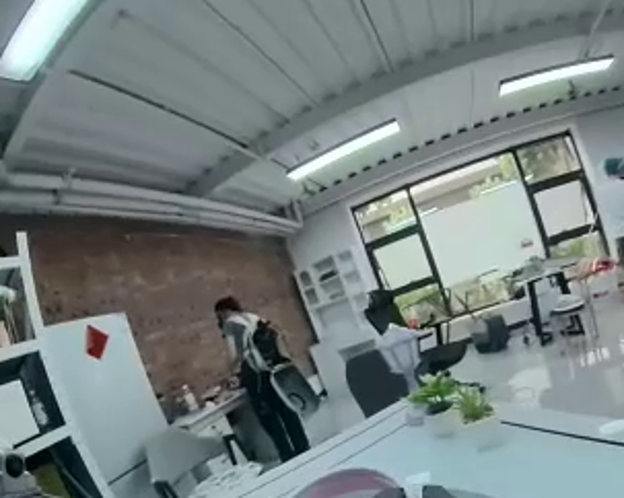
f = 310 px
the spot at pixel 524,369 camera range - 2.1 m
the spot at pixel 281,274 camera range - 4.7 m
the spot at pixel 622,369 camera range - 1.3 m
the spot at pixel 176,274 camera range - 3.2 m
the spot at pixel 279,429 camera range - 2.2 m
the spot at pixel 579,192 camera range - 3.5 m
